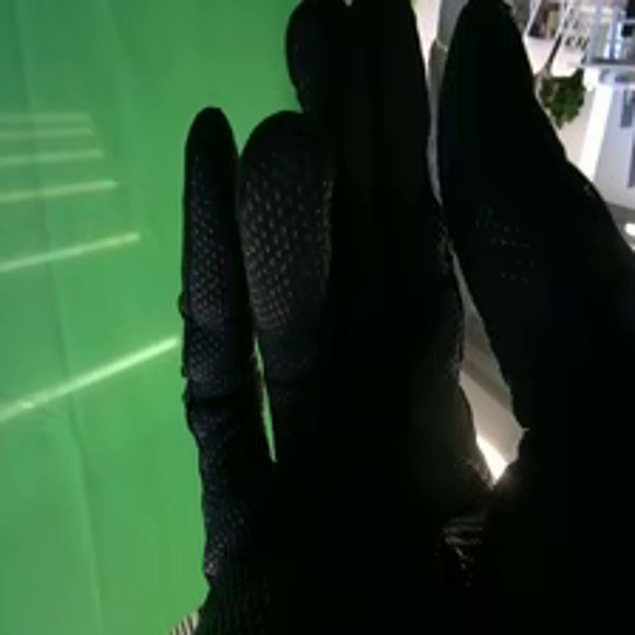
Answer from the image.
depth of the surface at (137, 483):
725 millimeters
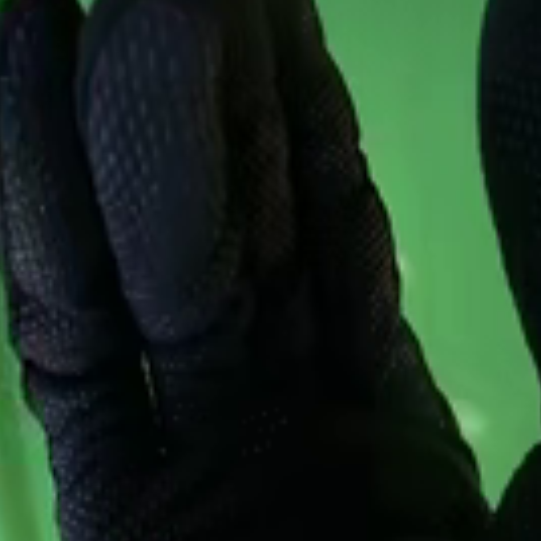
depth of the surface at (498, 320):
736 millimeters
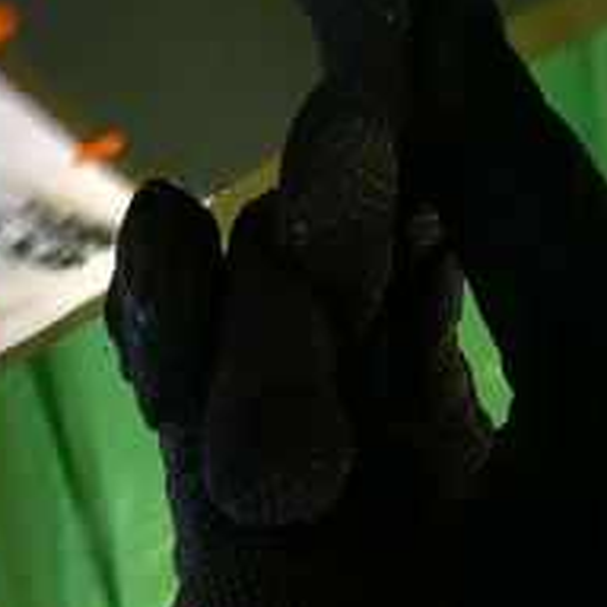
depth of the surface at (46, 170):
230 millimeters
